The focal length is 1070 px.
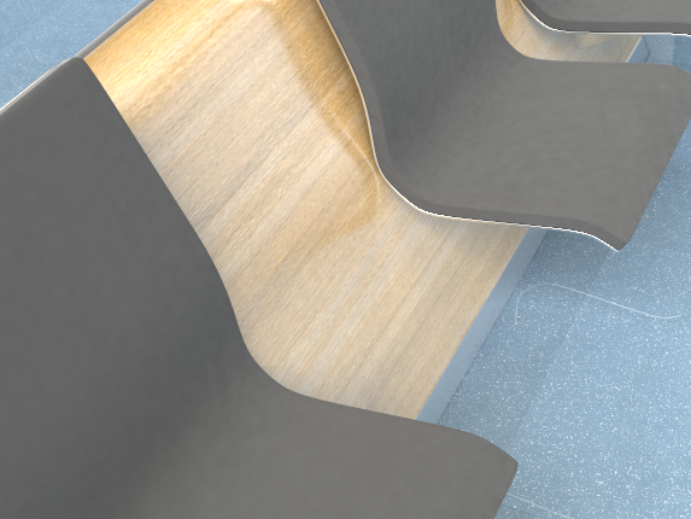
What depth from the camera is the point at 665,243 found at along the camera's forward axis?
2.26 meters

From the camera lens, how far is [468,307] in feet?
6.77

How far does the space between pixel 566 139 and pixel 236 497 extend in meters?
0.90

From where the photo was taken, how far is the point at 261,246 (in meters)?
1.60

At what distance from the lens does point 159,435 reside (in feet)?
4.48

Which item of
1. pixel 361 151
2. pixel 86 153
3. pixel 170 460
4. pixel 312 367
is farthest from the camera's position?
pixel 361 151

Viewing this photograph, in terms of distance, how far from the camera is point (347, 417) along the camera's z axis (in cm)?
147

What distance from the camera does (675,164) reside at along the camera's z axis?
8.07ft

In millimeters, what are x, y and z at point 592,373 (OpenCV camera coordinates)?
(465, 215, 1999)

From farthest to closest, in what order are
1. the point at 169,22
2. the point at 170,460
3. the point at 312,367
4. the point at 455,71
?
the point at 455,71 → the point at 312,367 → the point at 169,22 → the point at 170,460

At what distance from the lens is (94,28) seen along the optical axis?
3320 millimetres

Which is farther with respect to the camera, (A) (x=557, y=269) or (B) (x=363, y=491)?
(A) (x=557, y=269)

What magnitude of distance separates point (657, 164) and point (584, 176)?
139 millimetres

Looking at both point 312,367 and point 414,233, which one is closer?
point 312,367

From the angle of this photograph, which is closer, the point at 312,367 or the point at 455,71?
the point at 312,367

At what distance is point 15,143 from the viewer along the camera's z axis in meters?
1.20

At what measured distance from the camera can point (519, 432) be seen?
1911mm

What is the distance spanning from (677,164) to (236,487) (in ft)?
4.86

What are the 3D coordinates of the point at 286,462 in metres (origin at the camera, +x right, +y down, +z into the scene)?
(-0.08, 0.27, 1.42)

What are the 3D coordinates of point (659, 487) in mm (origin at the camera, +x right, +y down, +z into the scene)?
(530, 384, 1785)

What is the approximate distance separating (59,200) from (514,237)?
3.91 feet

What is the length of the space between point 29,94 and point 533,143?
0.97 metres

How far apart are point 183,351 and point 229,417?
0.46ft
